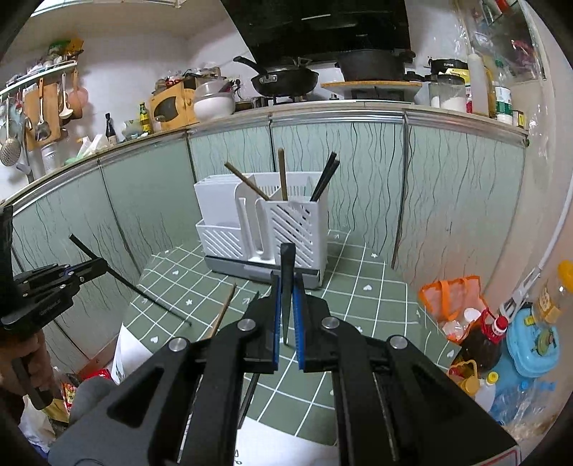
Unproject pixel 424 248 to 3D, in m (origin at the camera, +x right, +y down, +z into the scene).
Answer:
(0.474, 0.067, 0.634)

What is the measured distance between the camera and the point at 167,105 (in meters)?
1.050

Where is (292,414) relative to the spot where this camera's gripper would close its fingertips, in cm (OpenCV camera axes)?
(0.8, 17.9, 5.9)

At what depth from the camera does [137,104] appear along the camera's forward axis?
3.379 ft

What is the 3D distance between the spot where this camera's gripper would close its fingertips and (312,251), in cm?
22.4

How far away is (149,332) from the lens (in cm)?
30.1

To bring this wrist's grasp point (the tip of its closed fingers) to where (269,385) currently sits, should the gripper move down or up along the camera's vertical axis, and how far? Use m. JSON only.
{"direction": "down", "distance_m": 0.161}

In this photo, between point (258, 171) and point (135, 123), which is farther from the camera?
point (135, 123)

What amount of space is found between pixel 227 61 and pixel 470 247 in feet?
5.710

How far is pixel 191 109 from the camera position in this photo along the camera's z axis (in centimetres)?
103.6

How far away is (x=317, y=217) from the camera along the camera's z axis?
31.4cm

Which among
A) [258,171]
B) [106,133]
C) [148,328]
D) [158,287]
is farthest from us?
[106,133]

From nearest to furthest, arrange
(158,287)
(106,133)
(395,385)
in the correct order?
(395,385), (158,287), (106,133)

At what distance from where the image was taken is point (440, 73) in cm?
53.9

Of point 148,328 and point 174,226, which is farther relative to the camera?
point 174,226

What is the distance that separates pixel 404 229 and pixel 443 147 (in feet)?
0.965

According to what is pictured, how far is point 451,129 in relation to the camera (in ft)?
1.432

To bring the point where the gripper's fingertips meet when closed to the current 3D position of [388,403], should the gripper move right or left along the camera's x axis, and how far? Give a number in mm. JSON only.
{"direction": "right", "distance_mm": 33}

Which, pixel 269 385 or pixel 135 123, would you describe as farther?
pixel 135 123

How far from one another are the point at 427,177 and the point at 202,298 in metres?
0.657

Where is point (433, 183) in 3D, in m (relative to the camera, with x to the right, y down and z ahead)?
(0.441, -0.135, 0.533)

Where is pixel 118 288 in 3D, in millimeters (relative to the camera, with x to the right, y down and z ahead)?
(-667, 240, 675)

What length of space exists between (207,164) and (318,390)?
93.4 centimetres

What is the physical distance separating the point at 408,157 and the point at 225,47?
1.460m

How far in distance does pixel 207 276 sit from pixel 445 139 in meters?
0.709

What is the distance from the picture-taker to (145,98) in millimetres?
1070

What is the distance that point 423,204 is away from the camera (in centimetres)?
57.7
